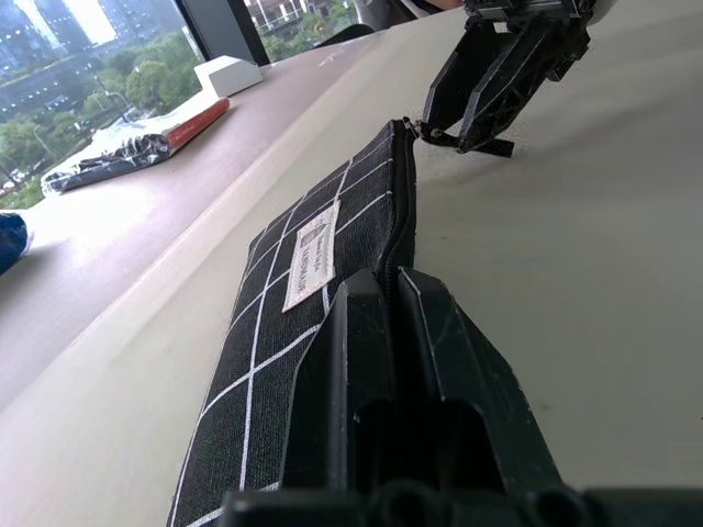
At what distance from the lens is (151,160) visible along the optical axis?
51.8 cm

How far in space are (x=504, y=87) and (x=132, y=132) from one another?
0.498 m

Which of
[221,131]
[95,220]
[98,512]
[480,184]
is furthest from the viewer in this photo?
[221,131]

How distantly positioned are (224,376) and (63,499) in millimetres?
101

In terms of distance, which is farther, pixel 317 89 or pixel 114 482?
pixel 317 89

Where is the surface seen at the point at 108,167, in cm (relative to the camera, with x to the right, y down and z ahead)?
(-30.8, -11.7, 54.0)

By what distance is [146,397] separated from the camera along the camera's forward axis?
0.205 meters

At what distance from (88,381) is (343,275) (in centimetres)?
18.4

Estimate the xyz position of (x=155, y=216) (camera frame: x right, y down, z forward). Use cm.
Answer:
(-17.7, -3.9, 38.5)

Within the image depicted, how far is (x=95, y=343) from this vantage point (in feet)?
0.853

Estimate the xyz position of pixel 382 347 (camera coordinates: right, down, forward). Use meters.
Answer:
(0.004, 0.013, 0.066)

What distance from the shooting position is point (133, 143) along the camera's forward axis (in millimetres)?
522

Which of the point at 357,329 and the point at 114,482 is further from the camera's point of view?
the point at 114,482

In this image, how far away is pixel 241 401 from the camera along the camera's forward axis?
0.129 metres

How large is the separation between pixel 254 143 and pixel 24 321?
0.256 metres

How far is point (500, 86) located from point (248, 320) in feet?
0.531

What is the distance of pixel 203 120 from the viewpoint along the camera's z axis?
1.846 feet

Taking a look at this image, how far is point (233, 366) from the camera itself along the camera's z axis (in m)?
0.147

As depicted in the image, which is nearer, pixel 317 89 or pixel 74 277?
pixel 74 277

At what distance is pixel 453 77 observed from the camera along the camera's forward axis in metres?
0.243

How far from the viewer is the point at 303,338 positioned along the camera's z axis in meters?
0.128

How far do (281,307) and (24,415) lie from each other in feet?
0.614

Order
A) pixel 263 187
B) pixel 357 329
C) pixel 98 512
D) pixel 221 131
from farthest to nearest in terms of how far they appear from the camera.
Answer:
pixel 221 131
pixel 263 187
pixel 98 512
pixel 357 329
